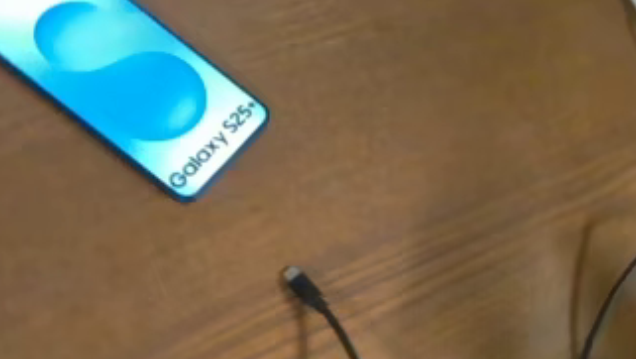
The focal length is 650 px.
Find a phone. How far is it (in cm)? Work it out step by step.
Position in the image: (121, 74)
Edge pixels: (75, 116), (153, 18)
Size in the image = sqrt((153 - 75)**2 + (116 - 18)**2) = 125 px
True size ~ 7.3 cm
Depth = focal length * true size / size in the image = 650 * 7.3 / 125 = 38.0 cm
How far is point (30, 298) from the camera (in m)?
0.311
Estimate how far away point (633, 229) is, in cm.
44.4
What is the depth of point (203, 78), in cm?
36.9
